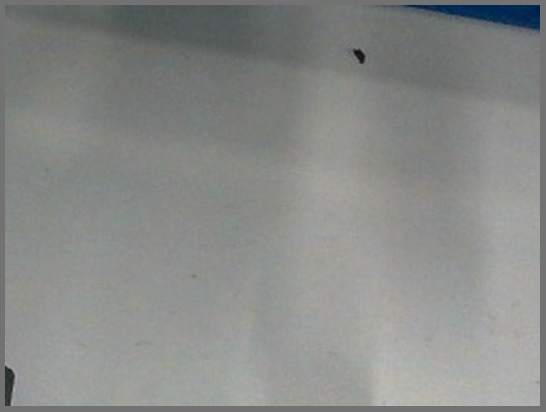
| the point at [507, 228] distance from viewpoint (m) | 0.262 |
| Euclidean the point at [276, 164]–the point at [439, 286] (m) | 0.065 |
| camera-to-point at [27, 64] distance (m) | 0.263 |
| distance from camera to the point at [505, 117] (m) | 0.279 |
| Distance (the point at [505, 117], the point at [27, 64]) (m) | 0.167 |
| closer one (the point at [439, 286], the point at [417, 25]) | point at [439, 286] |
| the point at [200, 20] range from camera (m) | 0.278 |
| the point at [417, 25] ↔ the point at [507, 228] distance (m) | 0.083 |
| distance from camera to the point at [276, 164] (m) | 0.260 |
